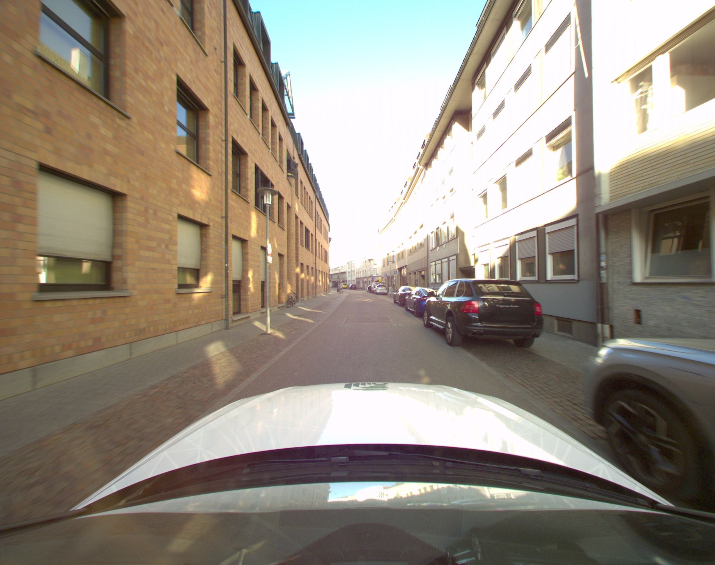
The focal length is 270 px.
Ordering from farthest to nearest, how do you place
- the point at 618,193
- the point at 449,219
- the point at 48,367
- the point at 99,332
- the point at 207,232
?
the point at 449,219, the point at 207,232, the point at 618,193, the point at 99,332, the point at 48,367

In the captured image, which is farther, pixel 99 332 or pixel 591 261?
pixel 591 261

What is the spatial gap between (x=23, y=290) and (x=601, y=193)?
10556 millimetres

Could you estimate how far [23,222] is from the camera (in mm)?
3984

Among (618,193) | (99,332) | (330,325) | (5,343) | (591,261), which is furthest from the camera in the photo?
(330,325)

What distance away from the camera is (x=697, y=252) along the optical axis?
4.65 metres

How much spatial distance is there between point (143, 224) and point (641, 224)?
10.8m

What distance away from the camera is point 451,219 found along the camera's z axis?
56.6 ft

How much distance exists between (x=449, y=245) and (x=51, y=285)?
55.2 feet

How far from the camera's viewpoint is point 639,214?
5481 millimetres

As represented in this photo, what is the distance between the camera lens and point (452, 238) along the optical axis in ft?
54.9

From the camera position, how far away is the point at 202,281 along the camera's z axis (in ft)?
28.6

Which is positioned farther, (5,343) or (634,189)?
(634,189)

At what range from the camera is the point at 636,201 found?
5.14m

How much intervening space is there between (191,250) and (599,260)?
11.0 meters

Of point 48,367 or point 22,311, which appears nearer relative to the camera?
point 22,311

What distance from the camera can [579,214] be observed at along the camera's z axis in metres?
6.82

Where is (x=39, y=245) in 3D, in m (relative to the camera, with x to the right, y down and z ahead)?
(-5.03, -0.55, 4.17)

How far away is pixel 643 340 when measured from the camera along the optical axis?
2.19m

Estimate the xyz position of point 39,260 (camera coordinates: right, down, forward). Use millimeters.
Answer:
(-5019, -312, 4150)

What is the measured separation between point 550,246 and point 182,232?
10.9m

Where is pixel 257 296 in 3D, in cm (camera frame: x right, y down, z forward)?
(-498, 75, 1264)

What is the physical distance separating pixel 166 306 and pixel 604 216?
10695 mm
